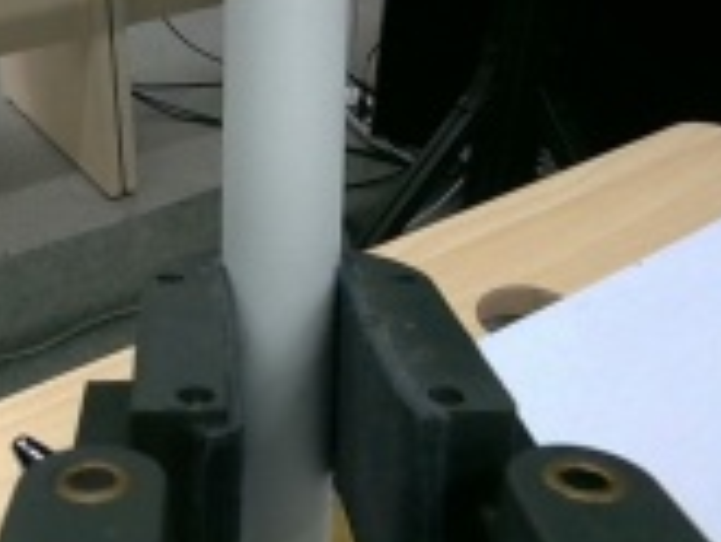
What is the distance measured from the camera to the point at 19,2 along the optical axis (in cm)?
144.7

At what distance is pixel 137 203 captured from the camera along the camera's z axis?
5.800 feet

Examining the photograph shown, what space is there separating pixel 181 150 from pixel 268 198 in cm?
189.9

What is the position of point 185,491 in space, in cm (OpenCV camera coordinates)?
(-1.4, 1.8, 7.4)

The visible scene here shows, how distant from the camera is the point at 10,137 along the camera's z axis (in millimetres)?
1956

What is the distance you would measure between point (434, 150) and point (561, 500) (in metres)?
1.467

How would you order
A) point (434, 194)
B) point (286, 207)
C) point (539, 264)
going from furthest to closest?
point (434, 194)
point (539, 264)
point (286, 207)

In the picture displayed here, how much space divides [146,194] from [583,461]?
5.846 ft

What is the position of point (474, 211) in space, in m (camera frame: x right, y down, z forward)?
(0.059, -0.032, 0.534)

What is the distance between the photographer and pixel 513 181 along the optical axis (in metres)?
1.539

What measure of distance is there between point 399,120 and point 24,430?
1245mm

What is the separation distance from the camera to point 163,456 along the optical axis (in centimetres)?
7.5

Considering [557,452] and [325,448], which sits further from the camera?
[325,448]

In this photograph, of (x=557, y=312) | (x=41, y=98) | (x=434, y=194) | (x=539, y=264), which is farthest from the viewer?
(x=41, y=98)

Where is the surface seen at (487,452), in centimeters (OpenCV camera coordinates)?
(1.0, 1.4, 7.8)

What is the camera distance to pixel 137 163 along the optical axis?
1888 millimetres

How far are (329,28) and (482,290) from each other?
0.389 meters

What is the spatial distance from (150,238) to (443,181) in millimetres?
524

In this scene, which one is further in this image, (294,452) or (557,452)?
(294,452)

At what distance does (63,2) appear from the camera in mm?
1493

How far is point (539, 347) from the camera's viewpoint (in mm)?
410

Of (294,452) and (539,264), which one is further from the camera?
(539,264)

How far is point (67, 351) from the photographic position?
1410mm
